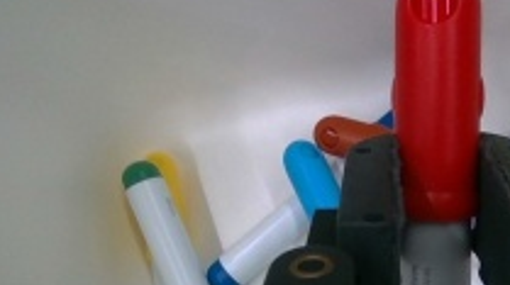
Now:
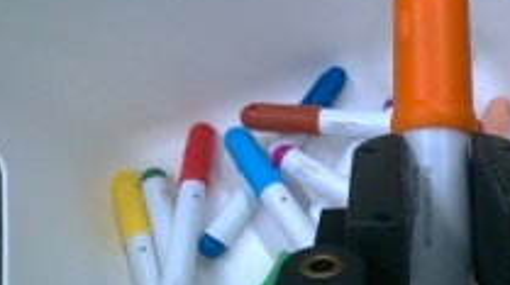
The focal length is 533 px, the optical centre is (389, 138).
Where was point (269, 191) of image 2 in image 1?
hidden
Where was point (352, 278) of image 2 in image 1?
on the gripper
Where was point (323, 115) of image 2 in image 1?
hidden
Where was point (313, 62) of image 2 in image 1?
hidden
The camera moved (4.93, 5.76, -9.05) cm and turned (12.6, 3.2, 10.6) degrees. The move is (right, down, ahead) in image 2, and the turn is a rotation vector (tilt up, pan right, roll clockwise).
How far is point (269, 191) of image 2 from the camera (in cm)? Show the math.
In image 1: hidden, so can't triangulate
Estimated depth ≈ 27.8 cm
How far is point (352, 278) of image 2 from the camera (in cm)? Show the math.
In image 1: it moves with the camera, so can't triangulate
Estimated depth ≈ 6.7 cm
